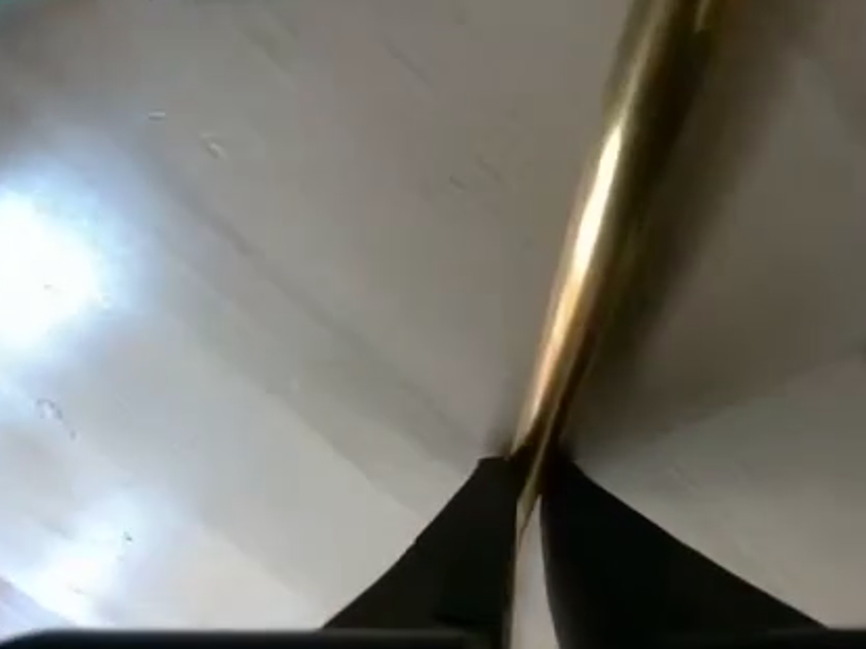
1. How far into the scene is the thin brass-coloured utensil handle near column 611, row 202, counting from the camera?
0.066 m
2. Sideways, where's the thin brass-coloured utensil handle near column 611, row 202 compared to the fingertips?
right 0.004 m
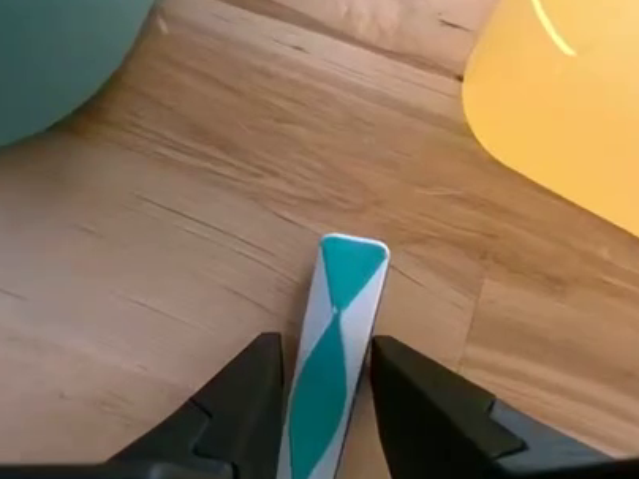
3. How far into the scene is the teal-and-white handle near column 332, row 320, counting from the camera?
0.104 m
